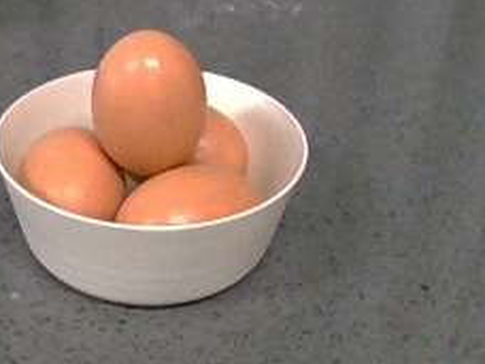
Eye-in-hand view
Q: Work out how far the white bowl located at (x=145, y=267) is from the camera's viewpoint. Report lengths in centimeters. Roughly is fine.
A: 29 cm
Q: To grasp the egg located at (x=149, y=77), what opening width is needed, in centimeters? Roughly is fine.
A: 4 cm
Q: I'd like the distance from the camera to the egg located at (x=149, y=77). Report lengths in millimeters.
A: 301 mm
